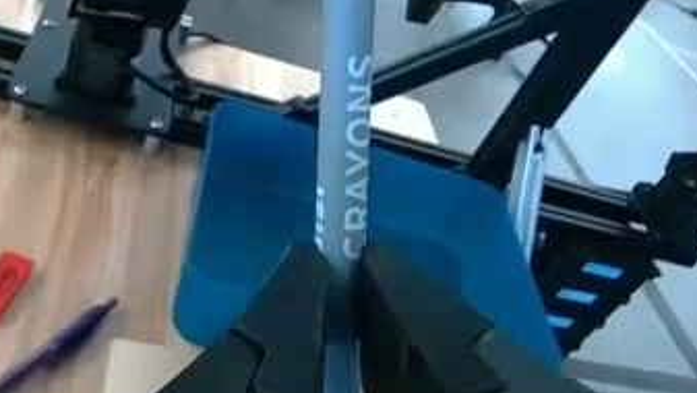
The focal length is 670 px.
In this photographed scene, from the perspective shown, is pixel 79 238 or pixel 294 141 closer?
pixel 79 238

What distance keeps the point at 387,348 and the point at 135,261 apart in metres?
0.41

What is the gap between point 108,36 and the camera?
0.51 meters

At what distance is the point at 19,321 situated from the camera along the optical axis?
38.2 centimetres

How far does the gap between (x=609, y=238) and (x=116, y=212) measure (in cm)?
49.9

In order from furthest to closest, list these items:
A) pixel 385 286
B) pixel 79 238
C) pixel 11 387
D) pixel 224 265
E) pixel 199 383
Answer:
pixel 224 265, pixel 79 238, pixel 11 387, pixel 385 286, pixel 199 383

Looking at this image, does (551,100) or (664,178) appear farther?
(664,178)

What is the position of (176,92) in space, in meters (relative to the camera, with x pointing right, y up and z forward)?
(-0.149, 0.090, 0.562)

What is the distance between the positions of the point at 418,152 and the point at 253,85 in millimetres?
177

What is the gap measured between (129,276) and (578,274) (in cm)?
49.1

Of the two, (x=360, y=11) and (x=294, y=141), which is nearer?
(x=360, y=11)

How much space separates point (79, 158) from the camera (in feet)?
1.65

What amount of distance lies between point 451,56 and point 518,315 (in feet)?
0.69

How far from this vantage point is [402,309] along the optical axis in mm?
82

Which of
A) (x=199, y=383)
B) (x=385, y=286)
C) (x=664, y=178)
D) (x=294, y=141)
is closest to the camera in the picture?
(x=199, y=383)

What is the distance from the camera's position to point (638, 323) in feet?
6.98

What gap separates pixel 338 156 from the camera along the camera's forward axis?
100mm

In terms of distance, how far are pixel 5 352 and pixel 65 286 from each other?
0.193 feet

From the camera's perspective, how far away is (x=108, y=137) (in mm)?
532

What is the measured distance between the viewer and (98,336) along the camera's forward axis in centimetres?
40.0

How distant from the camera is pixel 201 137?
1.855 ft

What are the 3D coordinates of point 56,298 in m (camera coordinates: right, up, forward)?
(-0.182, -0.064, 0.405)

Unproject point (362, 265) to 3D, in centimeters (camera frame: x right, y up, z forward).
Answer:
(0.2, -1.0, 9.7)
